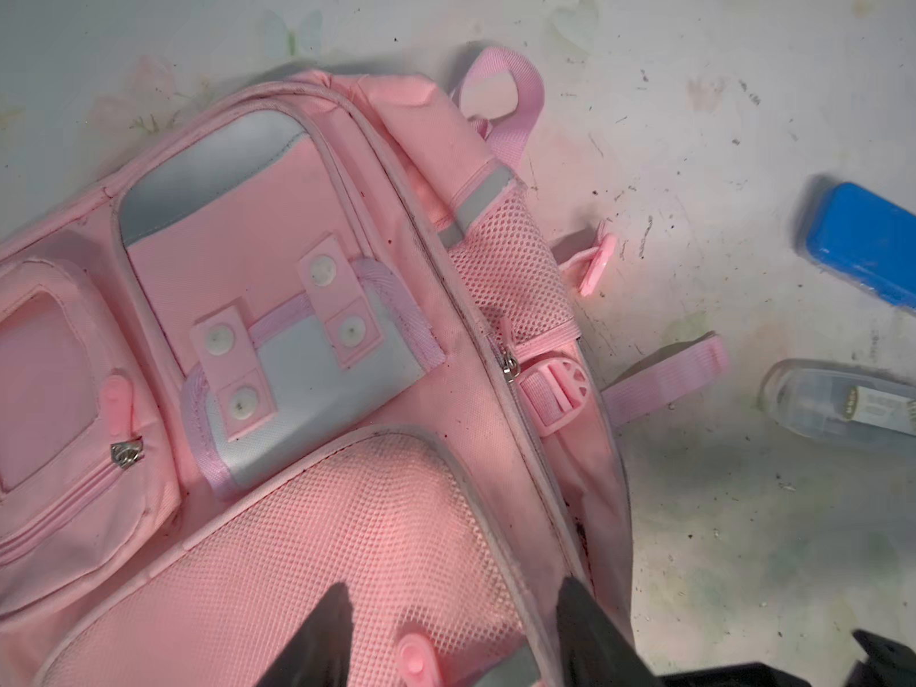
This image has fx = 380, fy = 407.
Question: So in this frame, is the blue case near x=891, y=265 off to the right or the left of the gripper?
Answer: right

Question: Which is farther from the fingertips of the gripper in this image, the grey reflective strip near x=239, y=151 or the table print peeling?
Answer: the table print peeling

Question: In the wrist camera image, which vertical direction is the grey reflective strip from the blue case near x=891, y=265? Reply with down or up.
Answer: up

